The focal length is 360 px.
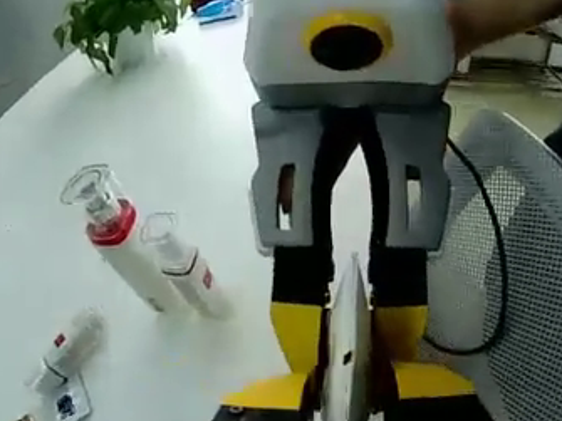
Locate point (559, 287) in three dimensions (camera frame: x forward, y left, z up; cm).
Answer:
(17.3, -17.8, -5.2)

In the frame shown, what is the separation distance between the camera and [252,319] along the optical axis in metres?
0.316

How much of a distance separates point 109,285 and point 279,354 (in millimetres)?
216

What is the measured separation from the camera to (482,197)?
26.0 cm

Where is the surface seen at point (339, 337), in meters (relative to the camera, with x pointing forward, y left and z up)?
(0.104, -0.017, -0.040)

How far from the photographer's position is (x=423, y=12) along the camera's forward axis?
0.283ft

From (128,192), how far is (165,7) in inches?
22.10

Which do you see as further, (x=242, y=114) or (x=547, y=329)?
(x=242, y=114)

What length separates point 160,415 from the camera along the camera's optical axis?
0.863 ft

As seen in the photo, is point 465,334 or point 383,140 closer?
point 383,140

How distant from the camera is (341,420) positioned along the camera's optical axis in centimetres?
8.3

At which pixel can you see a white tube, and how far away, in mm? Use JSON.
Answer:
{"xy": [346, 364], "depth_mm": 94}

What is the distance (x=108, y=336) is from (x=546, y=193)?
412 millimetres

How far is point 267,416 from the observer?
0.256 feet

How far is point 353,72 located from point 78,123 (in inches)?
30.23

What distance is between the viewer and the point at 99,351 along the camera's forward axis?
31.4 cm

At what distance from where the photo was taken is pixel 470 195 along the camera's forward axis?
10.73 inches

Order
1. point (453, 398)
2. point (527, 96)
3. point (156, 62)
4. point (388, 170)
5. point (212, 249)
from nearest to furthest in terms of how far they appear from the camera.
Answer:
point (453, 398) → point (388, 170) → point (212, 249) → point (156, 62) → point (527, 96)
